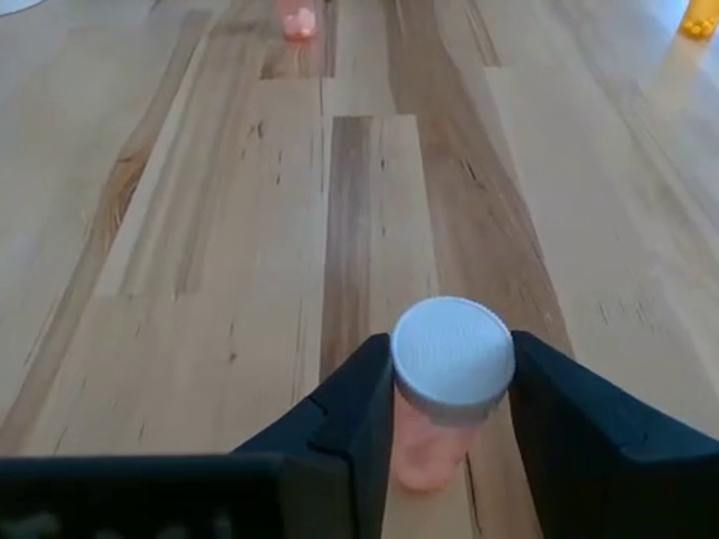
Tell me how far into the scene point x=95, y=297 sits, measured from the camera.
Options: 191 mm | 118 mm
191 mm
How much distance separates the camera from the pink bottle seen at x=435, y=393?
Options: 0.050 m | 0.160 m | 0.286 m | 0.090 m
0.090 m
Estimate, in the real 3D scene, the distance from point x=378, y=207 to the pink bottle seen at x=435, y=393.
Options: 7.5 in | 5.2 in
5.2 in
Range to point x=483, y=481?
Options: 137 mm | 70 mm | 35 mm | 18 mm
137 mm
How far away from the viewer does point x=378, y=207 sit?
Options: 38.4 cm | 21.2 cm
21.2 cm
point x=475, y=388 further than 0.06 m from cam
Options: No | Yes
Yes
